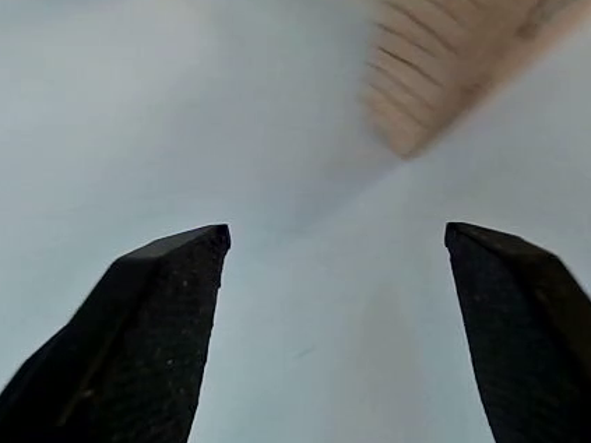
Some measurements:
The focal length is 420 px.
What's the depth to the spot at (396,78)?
12.3 centimeters
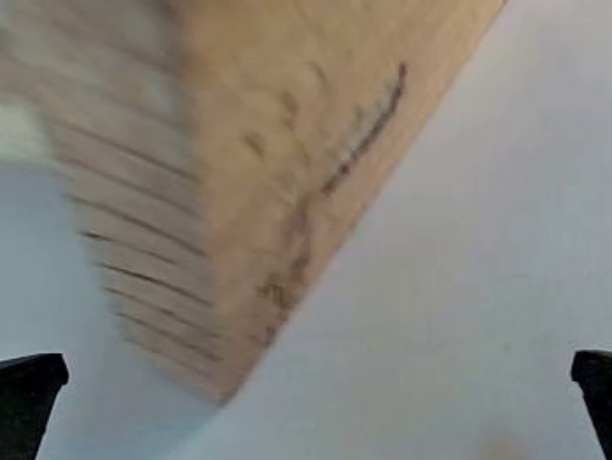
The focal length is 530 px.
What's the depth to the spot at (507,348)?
11.7 centimeters
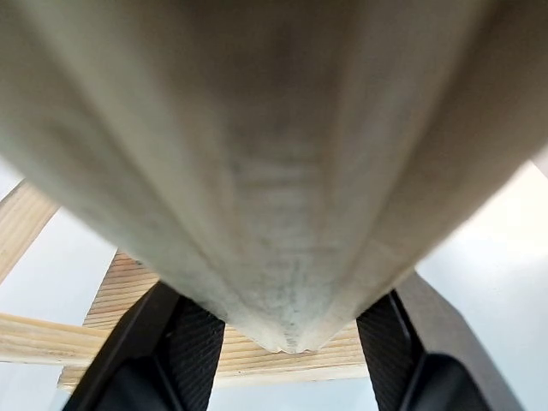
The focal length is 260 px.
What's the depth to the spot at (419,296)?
6.2 centimeters
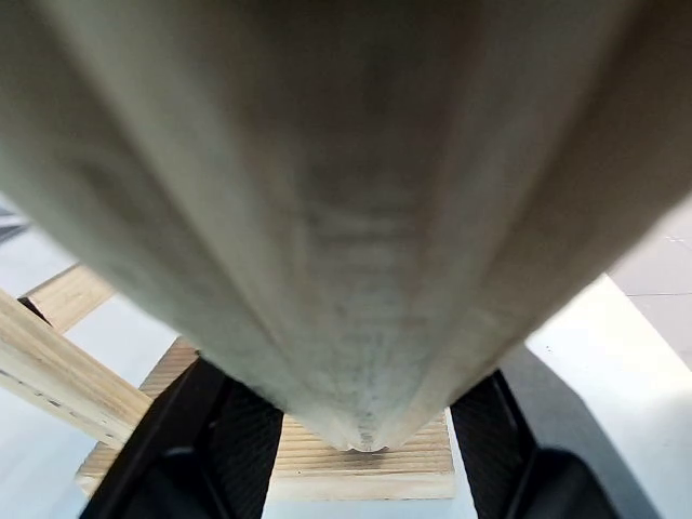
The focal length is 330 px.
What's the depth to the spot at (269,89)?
3.4 centimeters
